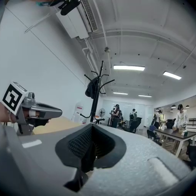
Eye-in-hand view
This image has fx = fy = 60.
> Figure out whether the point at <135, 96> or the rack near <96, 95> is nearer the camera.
the rack near <96, 95>
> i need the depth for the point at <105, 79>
4.40 m
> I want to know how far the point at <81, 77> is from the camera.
2.22 m
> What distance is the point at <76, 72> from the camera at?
1.86 m
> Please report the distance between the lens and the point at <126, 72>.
3.26 m
